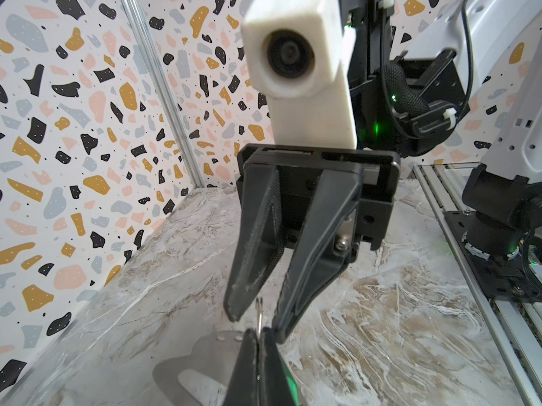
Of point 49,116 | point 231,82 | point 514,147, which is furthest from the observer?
point 231,82

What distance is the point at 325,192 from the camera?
0.389 feet

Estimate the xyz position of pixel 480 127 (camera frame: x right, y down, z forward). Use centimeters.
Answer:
(51.6, -17.4, 61.3)

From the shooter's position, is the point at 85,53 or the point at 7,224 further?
the point at 85,53

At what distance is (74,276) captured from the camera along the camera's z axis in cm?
47.3

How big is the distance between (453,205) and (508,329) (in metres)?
0.27

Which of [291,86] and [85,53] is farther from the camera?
[85,53]

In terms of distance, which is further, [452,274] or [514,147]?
[452,274]

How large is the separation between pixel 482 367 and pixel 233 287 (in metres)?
0.37

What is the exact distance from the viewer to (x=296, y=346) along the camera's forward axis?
13.38 inches

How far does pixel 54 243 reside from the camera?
0.44 meters

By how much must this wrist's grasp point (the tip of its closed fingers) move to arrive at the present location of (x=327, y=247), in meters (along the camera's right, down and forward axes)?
(0.041, -0.030, 0.047)

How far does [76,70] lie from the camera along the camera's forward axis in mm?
497

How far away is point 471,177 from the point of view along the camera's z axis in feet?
1.24

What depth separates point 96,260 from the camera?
519mm

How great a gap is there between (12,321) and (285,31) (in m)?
0.61

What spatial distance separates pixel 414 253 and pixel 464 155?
0.38 meters

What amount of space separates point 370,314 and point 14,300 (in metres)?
0.63

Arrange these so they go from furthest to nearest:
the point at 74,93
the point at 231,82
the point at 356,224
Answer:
1. the point at 231,82
2. the point at 74,93
3. the point at 356,224

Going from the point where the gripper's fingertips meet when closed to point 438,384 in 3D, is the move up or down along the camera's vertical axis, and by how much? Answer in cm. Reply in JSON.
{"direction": "down", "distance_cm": 15.2}

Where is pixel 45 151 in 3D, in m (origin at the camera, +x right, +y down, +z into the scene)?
(-0.459, -0.097, 0.434)

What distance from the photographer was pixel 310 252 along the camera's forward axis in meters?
0.10

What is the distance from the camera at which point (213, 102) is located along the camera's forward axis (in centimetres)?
73.1

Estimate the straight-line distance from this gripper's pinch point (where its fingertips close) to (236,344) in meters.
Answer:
0.31

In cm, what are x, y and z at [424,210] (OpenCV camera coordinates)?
(34.3, 1.9, 53.9)

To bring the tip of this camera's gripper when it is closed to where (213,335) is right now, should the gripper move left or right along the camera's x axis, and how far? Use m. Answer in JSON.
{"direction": "left", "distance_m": 0.091}

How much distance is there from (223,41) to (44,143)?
19.27 inches
